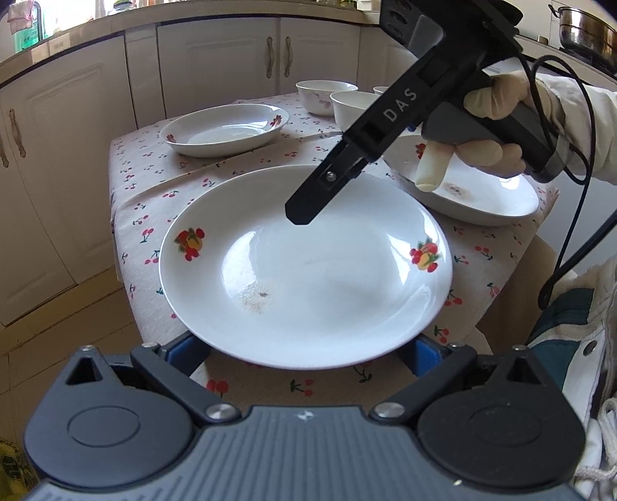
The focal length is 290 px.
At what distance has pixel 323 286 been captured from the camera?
17.1 cm

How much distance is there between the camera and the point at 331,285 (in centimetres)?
17.2

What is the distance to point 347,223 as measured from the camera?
21.6cm

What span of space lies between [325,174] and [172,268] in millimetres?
100

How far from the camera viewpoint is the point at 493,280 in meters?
0.182

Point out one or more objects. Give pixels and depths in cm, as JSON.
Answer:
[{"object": "cabinets", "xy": [216, 62], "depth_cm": 64.5}, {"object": "white fruit-print plate", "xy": [305, 270], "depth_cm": 18.5}, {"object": "cherry-print tablecloth", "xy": [154, 185], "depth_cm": 28.3}]

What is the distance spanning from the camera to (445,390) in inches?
2.71

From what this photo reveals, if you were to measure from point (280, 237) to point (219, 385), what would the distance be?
0.113 meters

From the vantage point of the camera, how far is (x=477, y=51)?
0.093 metres

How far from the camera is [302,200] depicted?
15.2cm

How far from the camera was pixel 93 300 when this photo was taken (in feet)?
2.576

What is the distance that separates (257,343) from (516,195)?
0.301 meters

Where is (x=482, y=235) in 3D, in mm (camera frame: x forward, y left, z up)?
(222, -159, 21)

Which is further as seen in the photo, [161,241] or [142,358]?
[161,241]

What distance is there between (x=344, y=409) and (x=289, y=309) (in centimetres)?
9.9

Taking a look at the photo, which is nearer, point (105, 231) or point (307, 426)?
point (307, 426)

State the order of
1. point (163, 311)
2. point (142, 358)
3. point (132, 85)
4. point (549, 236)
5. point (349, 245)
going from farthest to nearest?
1. point (549, 236)
2. point (132, 85)
3. point (349, 245)
4. point (163, 311)
5. point (142, 358)

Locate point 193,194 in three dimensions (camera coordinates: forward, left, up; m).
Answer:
(0.266, 0.112, 0.065)
